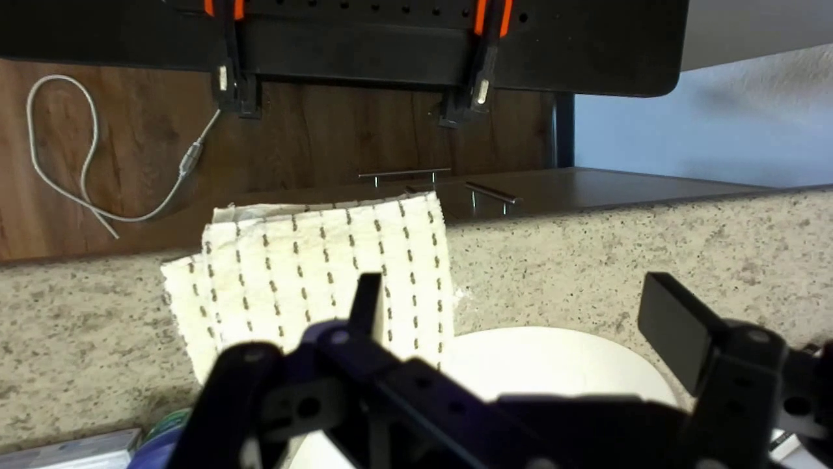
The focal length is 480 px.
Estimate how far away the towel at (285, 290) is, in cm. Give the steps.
Real size: about 22.9 cm
Edges: (168, 299), (450, 279)
Apparent size = sqrt((450 - 168)^2 + (299 - 279)^2) = 283 px
Depth = focal length * real size / apparent size = 480 * 22.9 / 283 = 38.8 cm
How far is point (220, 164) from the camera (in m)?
1.265
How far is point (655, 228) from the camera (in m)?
0.445
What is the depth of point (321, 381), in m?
0.111
